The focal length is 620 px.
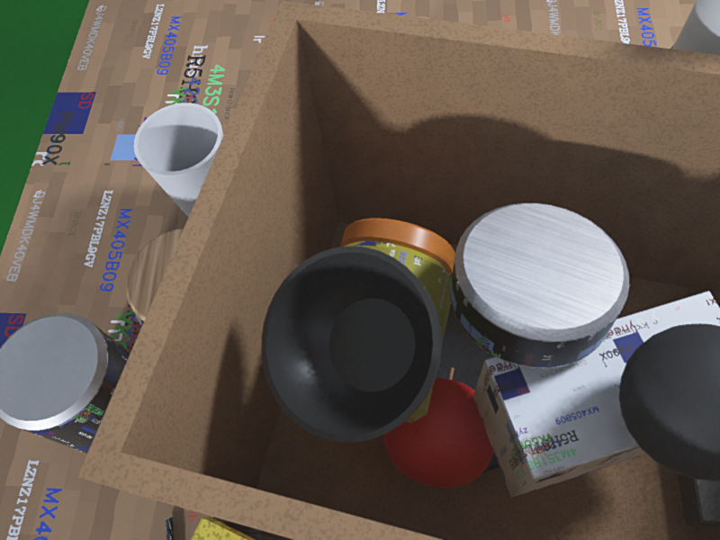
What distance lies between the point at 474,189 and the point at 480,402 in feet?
0.497

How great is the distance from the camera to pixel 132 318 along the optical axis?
0.510 m

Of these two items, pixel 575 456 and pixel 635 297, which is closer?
pixel 575 456

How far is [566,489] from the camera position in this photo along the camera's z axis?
1.395 feet

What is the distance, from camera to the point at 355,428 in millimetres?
294

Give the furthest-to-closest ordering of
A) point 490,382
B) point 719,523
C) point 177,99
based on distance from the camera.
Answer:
1. point 177,99
2. point 719,523
3. point 490,382

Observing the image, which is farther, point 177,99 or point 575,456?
point 177,99

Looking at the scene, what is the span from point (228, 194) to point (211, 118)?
20.4cm

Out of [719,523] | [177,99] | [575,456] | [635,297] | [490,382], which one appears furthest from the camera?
[177,99]

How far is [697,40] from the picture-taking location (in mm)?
333

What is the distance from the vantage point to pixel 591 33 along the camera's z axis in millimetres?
607

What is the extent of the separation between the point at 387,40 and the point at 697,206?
22.2 centimetres

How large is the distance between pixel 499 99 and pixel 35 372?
0.319m

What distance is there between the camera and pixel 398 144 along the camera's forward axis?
0.413 meters

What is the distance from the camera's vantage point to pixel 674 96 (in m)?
0.319

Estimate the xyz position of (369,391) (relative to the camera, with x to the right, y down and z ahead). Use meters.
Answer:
(0.005, 0.062, 0.317)

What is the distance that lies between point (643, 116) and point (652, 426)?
0.560 feet

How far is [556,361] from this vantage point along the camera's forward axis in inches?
11.86

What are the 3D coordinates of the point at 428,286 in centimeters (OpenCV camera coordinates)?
(3.9, 0.9, 34.9)

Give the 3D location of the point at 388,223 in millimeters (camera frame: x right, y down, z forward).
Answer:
(16, -27, 358)

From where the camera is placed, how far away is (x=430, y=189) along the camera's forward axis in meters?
0.451

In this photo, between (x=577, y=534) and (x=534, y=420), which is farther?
(x=577, y=534)

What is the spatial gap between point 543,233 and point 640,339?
74 mm
